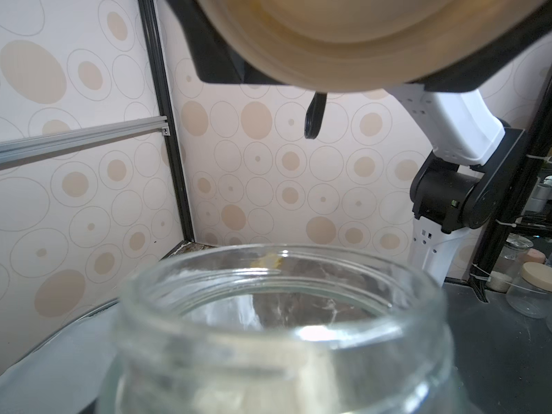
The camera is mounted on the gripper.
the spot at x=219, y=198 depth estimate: 35 in
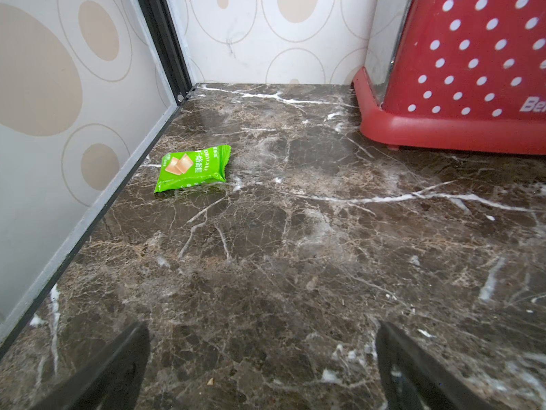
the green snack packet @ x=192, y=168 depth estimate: 9 in
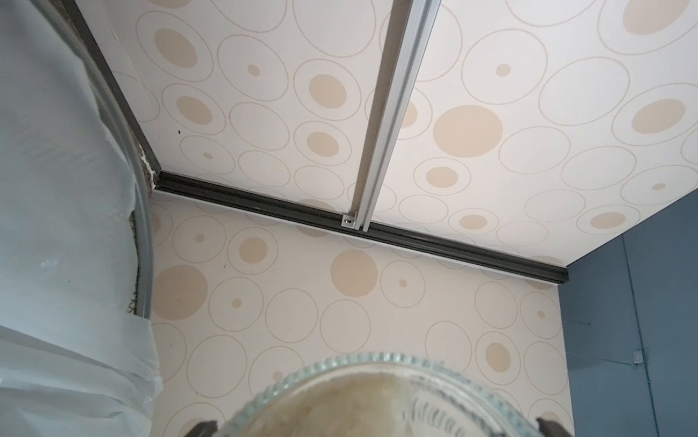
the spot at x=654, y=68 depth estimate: 17 in
